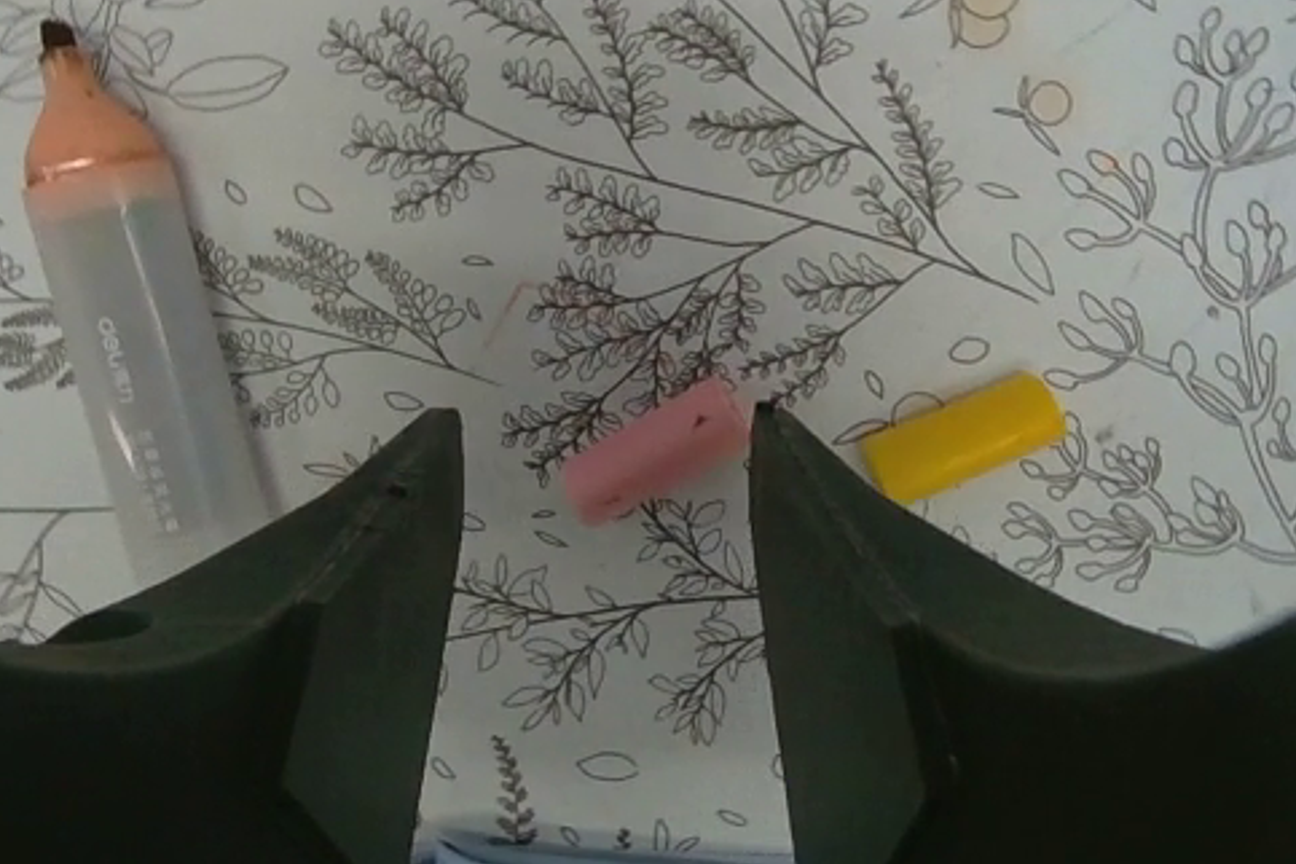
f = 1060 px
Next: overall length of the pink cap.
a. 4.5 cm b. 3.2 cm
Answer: b. 3.2 cm
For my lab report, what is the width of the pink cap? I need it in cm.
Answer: 1.2 cm
